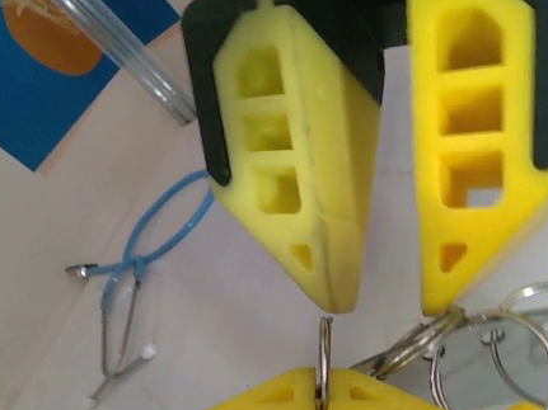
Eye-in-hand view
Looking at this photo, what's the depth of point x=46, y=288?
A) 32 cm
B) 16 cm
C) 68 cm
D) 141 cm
C)
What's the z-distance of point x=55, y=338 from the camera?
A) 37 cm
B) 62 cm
B)
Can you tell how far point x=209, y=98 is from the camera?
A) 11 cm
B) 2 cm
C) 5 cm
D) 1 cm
A)
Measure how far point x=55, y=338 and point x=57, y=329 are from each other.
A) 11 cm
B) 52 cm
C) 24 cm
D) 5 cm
D)
